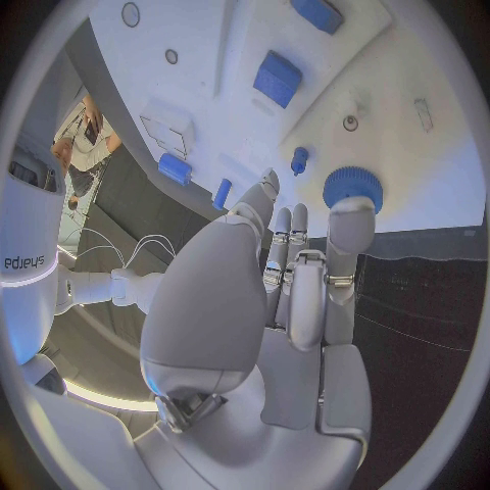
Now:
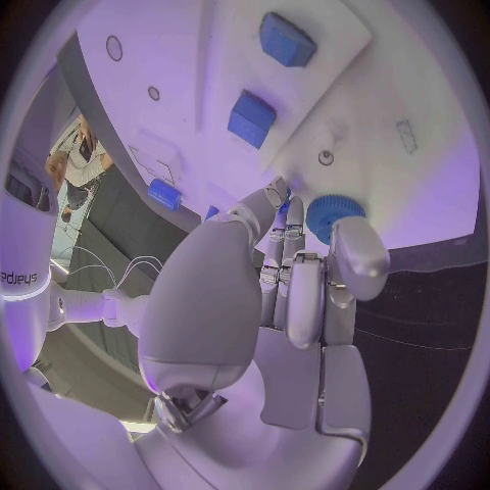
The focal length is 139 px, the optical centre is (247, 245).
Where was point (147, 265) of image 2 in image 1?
[156, 244]
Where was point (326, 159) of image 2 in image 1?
[350, 125]
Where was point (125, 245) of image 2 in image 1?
[132, 226]
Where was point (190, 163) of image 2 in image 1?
[204, 133]
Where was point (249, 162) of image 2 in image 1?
[269, 129]
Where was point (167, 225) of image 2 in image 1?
[175, 205]
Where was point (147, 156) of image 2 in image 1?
[159, 126]
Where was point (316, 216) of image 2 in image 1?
[335, 189]
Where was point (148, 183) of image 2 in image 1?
[157, 159]
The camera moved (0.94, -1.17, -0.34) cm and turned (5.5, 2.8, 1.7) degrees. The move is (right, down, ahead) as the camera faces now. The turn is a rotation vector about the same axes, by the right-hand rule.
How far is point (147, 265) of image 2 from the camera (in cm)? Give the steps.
In image 1: (156, 244)
Lens distortion: too large to triangulate
Depth by eye ≈ 103.9 cm
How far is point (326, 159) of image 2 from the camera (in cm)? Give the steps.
In image 1: (350, 125)
Lens distortion: too large to triangulate
Depth by eye ≈ 6.6 cm
